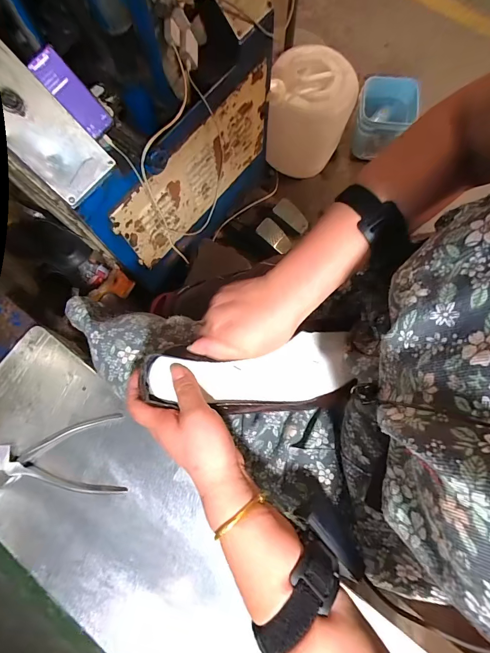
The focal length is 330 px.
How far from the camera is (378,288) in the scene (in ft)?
1.089

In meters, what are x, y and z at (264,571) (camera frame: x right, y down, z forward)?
(0.015, 0.185, 0.252)

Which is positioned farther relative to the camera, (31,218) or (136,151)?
(31,218)

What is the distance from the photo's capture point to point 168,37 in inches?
26.30

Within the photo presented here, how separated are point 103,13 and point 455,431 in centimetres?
83.9

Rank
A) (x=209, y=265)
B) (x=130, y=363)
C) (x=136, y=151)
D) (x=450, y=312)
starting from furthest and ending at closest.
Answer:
(x=209, y=265) → (x=136, y=151) → (x=130, y=363) → (x=450, y=312)

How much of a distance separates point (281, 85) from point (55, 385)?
1.136 m

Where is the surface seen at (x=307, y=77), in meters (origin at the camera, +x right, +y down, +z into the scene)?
(0.204, -0.815, 1.088)

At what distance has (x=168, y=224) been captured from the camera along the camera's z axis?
36.46 inches

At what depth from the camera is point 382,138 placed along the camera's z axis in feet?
4.098

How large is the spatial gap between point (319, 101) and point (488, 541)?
1270 mm

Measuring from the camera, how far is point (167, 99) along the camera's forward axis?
753 millimetres

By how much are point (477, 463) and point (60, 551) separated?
0.463 meters

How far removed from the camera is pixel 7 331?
21.58 inches

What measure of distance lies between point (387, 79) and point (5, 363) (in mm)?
1511

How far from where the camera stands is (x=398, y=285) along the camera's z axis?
0.768ft

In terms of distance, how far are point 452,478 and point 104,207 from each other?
0.753 meters

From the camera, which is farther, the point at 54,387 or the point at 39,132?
the point at 39,132

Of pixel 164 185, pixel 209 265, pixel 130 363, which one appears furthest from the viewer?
pixel 209 265

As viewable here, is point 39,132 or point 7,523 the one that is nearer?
point 7,523

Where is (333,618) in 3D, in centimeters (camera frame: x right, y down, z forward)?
(6.4, 21.2, 24.2)

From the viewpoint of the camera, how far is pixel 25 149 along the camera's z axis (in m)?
0.593

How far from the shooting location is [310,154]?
50.83 inches
